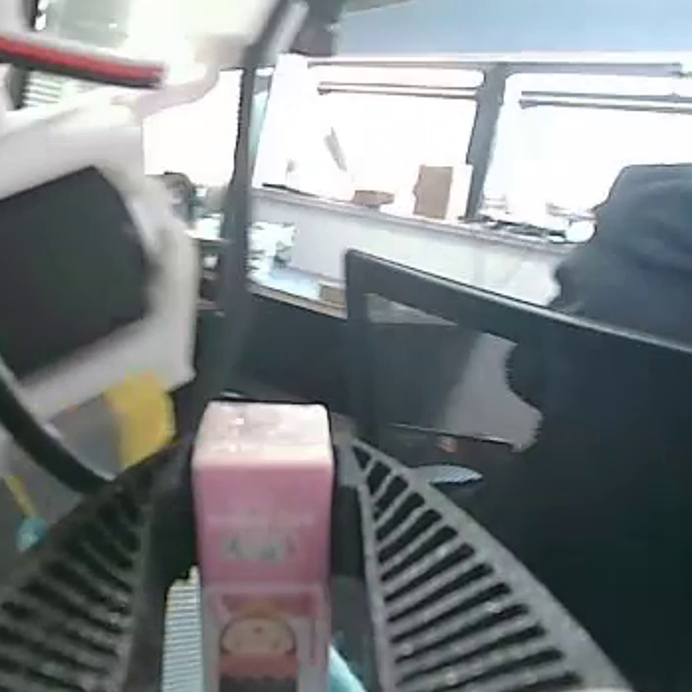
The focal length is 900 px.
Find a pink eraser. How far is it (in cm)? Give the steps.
Pixel: (262, 558)
Opposite edges: (201, 594), (330, 594)
Size in pixels = 330 - 201 = 129 px
True size: about 1.7 cm
Depth = focal length * true size / size in pixels = 900 * 1.7 / 129 = 11.9 cm
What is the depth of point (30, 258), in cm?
12.3
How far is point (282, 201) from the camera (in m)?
3.311
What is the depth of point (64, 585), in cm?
9.4
